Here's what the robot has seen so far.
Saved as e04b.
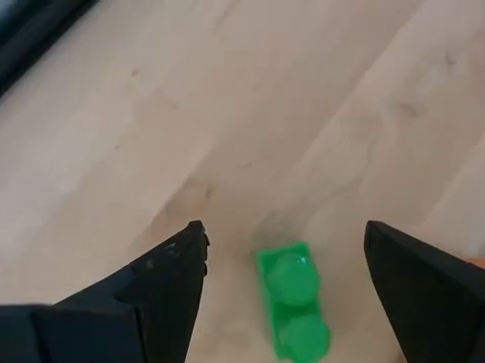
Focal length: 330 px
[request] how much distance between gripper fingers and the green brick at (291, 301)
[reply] 7.6 cm
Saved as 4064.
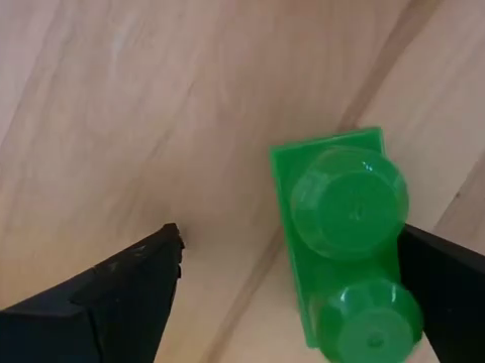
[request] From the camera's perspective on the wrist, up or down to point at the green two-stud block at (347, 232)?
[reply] Up
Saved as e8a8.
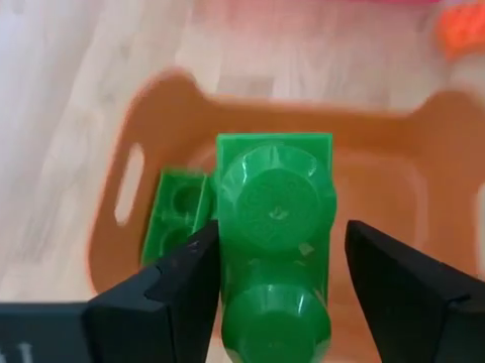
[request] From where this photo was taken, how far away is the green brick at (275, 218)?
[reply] 8.2 cm
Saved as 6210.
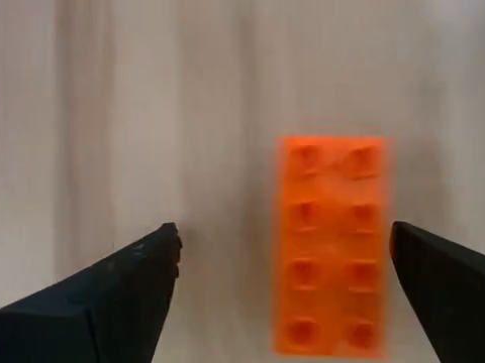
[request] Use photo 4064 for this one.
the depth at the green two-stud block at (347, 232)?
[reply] 7.5 cm
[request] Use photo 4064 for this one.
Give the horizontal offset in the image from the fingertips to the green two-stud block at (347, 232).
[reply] Right: 1.1 cm
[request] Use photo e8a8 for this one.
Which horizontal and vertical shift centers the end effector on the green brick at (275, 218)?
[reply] Left: 0.5 cm and up: 1.9 cm
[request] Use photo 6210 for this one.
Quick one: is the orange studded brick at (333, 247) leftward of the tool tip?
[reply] No
